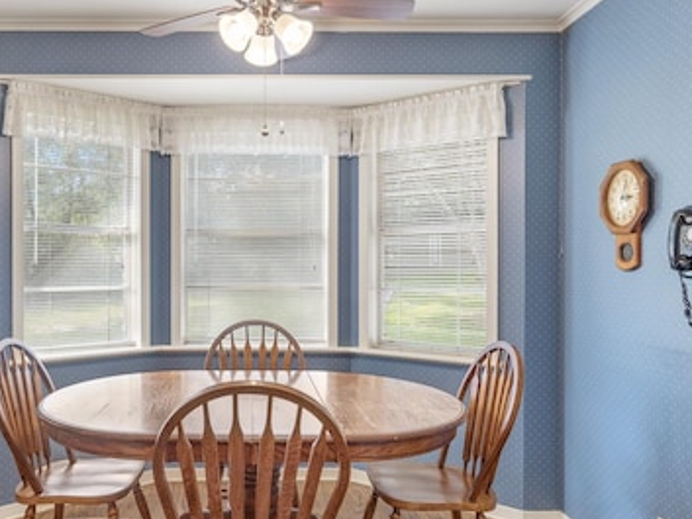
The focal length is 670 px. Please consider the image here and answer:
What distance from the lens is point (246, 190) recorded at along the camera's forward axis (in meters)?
3.93

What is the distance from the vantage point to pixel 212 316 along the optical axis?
3904 mm

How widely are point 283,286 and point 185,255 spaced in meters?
0.62

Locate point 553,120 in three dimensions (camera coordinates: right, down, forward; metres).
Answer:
(0.98, -0.67, 3.41)

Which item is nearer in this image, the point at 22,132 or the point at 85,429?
the point at 85,429

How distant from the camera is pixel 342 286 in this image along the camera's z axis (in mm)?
3982

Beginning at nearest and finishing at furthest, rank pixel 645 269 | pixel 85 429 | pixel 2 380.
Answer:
pixel 85 429 < pixel 2 380 < pixel 645 269

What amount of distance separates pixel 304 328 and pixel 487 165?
139 centimetres

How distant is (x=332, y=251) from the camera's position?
3970 mm

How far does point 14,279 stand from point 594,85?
2842 millimetres

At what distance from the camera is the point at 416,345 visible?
3.82m

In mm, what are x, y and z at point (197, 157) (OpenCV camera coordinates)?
(-888, -605, 3884)

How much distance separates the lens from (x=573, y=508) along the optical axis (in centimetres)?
325

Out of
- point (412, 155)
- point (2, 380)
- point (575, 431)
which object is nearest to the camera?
point (2, 380)

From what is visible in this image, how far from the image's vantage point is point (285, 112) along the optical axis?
3803 millimetres

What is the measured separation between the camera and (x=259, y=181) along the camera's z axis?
3.95 m

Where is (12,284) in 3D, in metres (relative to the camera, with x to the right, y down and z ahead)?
(-1.65, 0.13, 3.11)

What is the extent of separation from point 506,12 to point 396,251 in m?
1.36

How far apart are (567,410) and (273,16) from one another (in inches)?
90.6

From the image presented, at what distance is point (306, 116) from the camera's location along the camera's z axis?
12.5 ft

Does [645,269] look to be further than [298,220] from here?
No

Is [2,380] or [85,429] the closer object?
[85,429]

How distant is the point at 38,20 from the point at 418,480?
8.84 ft
